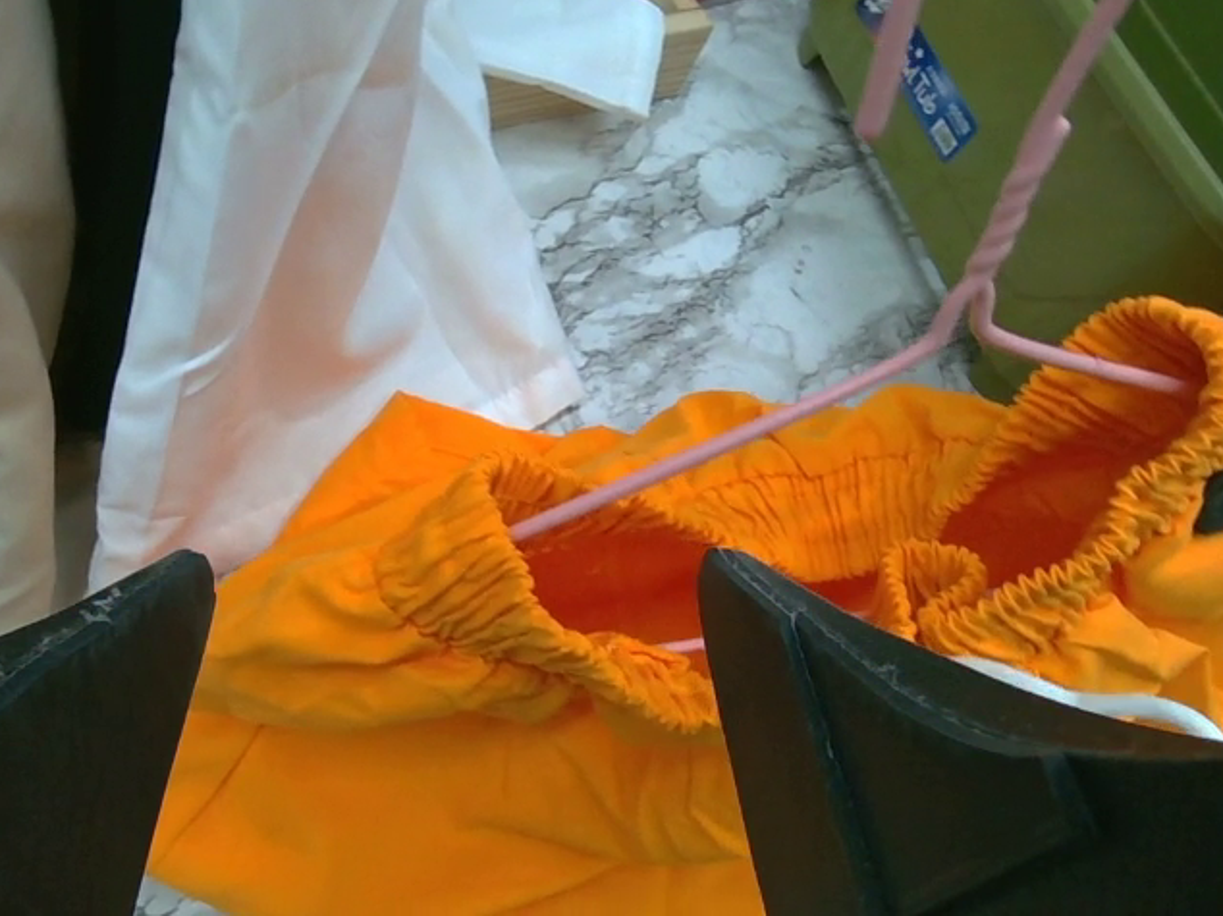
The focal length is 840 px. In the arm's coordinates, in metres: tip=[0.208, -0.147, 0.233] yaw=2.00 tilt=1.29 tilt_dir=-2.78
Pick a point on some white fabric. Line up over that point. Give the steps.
White fabric: pixel (340, 288)
Where the gripper would land: (415, 641)
Error right in the image ~ -0.025 m
Error up in the image ~ 0.150 m
Image right, in the arm's axes = (cos(yaw), sin(yaw)) = (cos(2.00), sin(2.00)) = (-0.416, 0.909)
Image up, in the arm's axes = (-sin(yaw), cos(yaw)) = (-0.909, -0.416)
Move = error right * image right + error up * image up = -0.025 * (-0.416, 0.909) + 0.150 * (-0.909, -0.416) = (-0.126, -0.085) m
New position = tip + move = (0.208, -0.147) + (-0.126, -0.085) = (0.082, -0.232) m
Distance to move = sqrt((-0.126)**2 + (-0.085)**2) = 0.152 m
Lined up before the move (within 0.02 m)? 0.152 >= 0.02, so no
